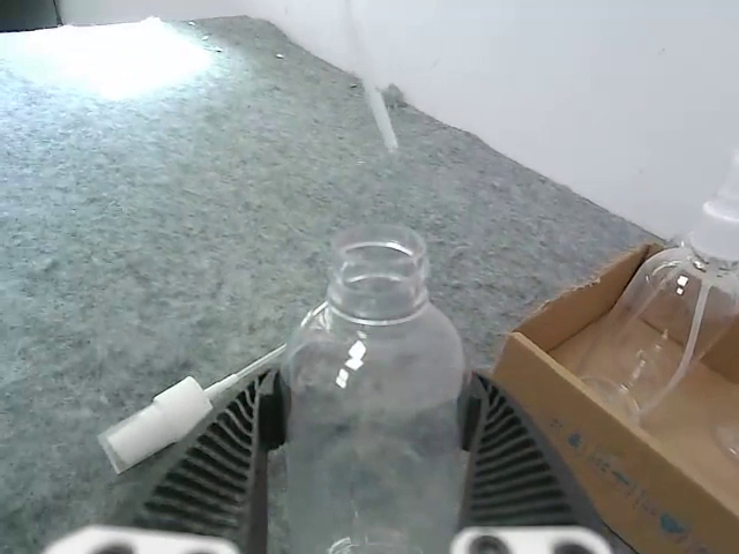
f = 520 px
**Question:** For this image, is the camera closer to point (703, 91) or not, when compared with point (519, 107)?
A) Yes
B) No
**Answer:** A

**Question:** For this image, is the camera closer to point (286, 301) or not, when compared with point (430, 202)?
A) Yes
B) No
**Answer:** A

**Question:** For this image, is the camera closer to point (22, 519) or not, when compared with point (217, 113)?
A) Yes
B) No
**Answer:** A

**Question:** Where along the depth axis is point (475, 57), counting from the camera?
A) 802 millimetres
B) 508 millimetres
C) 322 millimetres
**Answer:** B

